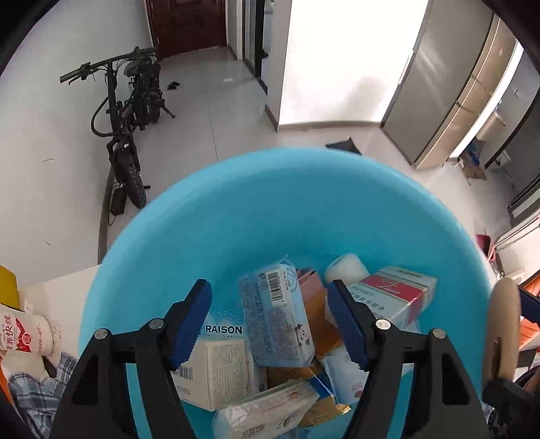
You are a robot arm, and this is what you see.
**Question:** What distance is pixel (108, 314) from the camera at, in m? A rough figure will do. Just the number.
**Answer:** 0.08

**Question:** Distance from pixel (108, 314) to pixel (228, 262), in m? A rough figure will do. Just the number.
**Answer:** 0.10

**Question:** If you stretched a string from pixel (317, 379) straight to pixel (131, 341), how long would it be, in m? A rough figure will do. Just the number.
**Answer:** 0.14

